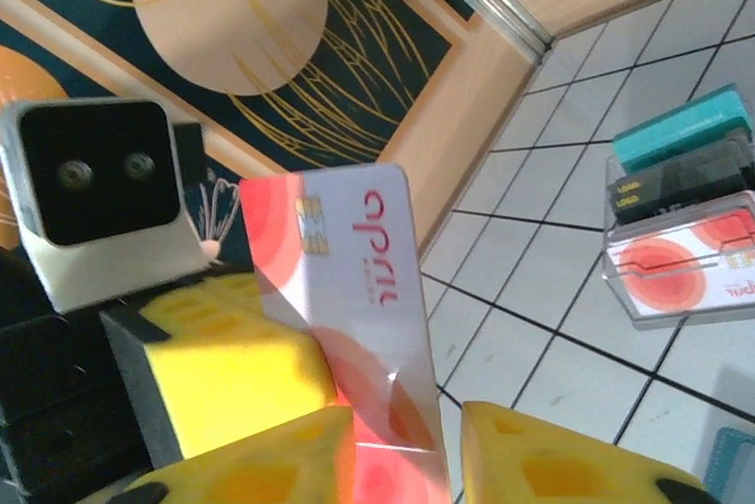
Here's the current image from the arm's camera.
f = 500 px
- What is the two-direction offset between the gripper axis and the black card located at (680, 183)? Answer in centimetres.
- 18.2 centimetres right, 3.6 centimetres down
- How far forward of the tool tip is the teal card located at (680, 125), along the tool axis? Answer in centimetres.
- 26.2 centimetres
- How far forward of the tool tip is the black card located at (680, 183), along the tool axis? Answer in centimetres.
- 23.9 centimetres
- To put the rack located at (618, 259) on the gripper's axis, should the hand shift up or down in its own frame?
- Down
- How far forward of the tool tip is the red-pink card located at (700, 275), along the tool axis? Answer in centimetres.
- 19.8 centimetres
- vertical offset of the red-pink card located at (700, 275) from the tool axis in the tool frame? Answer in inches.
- 3.2 inches down
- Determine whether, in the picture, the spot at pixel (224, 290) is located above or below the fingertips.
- Above
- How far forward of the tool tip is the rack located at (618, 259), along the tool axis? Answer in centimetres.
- 23.4 centimetres
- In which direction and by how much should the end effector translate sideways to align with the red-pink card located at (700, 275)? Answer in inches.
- 7.3 inches right
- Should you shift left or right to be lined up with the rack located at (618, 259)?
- Right
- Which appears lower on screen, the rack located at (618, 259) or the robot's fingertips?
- The robot's fingertips
